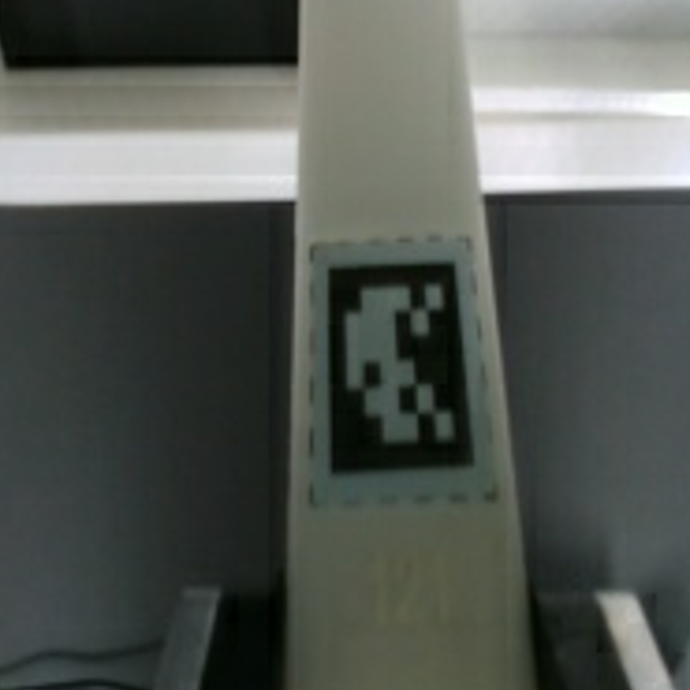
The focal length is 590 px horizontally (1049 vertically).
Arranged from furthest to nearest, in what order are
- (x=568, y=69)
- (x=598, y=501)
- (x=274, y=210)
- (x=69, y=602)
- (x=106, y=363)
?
(x=69, y=602) → (x=598, y=501) → (x=106, y=363) → (x=274, y=210) → (x=568, y=69)

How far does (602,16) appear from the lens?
252 millimetres

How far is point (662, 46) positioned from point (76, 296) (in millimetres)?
296

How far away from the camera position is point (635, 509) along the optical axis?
0.397 m

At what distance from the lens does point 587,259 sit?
0.309 metres

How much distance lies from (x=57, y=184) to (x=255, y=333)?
113 millimetres

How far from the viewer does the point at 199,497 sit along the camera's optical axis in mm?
392

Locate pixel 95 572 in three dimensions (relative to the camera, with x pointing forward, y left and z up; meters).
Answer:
(0.425, 0.176, -0.090)

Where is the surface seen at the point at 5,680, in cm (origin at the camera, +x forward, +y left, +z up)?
(48.5, 27.1, -15.1)

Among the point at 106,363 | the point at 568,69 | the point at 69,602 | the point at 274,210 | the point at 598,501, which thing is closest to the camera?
the point at 568,69

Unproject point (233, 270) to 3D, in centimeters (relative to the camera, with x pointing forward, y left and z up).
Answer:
(31.5, 5.9, 2.2)

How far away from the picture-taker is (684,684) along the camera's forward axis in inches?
19.53

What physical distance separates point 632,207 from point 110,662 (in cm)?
41.7

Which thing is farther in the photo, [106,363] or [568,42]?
[106,363]

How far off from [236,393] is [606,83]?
219mm

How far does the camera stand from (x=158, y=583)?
0.432 metres

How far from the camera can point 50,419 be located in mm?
360

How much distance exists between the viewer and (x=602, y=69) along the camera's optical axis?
0.244 m

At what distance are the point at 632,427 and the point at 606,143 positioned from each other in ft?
0.509

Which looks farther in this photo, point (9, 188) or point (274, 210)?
point (274, 210)

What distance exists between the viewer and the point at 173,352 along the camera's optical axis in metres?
0.338

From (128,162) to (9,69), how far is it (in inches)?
2.59

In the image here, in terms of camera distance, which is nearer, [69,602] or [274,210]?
[274,210]
